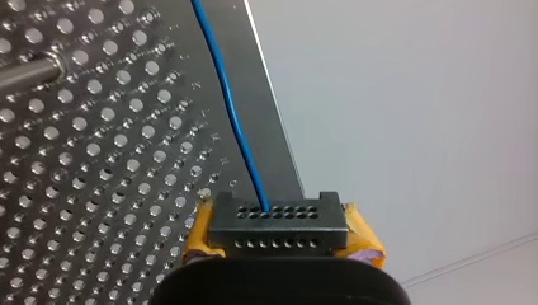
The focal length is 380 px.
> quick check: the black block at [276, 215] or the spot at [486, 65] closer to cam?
The black block at [276, 215] is closer to the camera.
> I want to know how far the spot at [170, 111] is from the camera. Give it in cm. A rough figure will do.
Maybe 27 cm.
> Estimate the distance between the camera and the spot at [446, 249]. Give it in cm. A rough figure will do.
About 95 cm.
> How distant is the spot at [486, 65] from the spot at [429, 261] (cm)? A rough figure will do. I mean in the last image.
About 50 cm.
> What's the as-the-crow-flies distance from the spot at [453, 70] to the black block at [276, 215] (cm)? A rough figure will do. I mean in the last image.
That's roughly 69 cm.
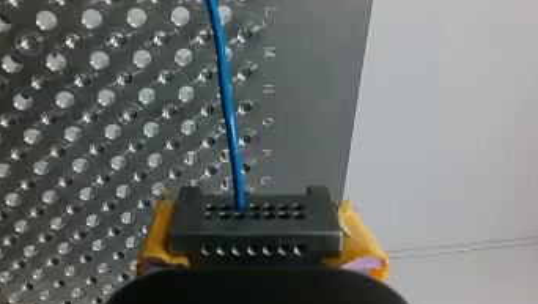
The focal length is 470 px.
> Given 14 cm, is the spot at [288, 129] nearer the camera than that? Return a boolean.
False
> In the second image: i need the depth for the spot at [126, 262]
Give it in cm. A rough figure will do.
The spot at [126, 262] sits about 30 cm away.
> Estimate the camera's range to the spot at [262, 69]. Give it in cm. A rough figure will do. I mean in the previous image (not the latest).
Roughly 27 cm from the viewpoint.
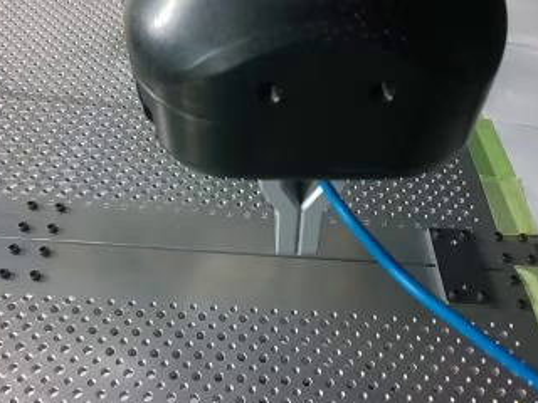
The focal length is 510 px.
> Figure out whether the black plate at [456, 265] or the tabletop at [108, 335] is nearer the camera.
The tabletop.
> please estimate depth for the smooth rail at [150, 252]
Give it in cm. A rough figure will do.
About 54 cm from the camera.
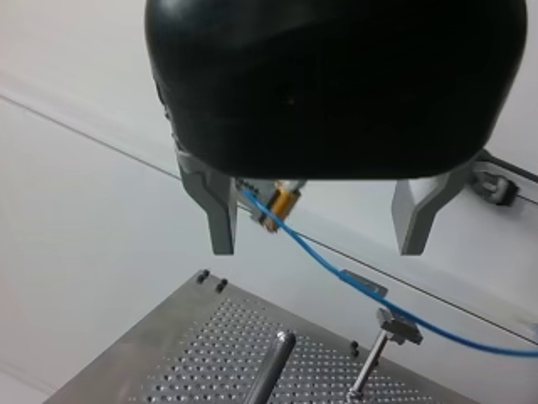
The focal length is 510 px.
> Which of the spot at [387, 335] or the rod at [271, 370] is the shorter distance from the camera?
The rod at [271, 370] is the nearer one.
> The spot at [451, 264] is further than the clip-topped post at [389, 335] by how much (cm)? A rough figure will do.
Roughly 86 cm.
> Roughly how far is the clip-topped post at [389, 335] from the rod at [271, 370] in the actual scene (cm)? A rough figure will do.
Somewhere around 31 cm.
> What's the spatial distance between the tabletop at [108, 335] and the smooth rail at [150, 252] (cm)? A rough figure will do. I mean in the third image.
They're about 10 cm apart.
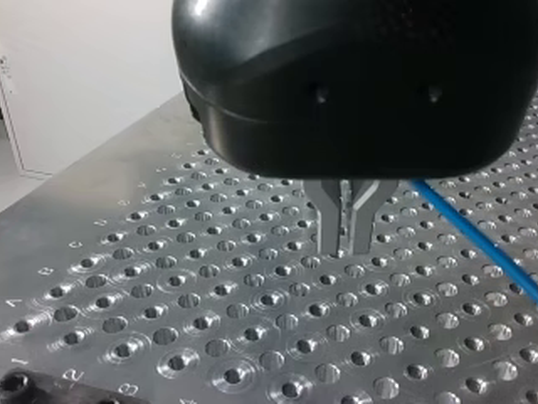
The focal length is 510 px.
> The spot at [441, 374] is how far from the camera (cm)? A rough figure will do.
17 cm, roughly.
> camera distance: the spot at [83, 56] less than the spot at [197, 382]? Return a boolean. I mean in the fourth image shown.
False
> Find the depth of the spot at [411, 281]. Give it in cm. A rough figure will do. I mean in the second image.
Somewhere near 123 cm.
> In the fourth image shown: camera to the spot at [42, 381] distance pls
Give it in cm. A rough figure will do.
It's 136 cm away.
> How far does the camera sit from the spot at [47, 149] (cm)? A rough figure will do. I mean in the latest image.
Depth: 162 cm.
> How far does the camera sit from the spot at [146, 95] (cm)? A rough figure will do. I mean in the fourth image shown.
It's about 143 cm away.
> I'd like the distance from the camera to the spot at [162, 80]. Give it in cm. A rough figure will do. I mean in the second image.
Estimated at 24 cm.
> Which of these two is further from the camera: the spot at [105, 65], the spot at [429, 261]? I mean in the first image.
The spot at [429, 261] is farther.
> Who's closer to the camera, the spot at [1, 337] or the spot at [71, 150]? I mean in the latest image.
The spot at [1, 337] is nearer the lens.
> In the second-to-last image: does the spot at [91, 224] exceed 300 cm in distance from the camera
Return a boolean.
False
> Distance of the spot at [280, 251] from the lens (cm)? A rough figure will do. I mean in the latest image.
Looks like 23 cm.
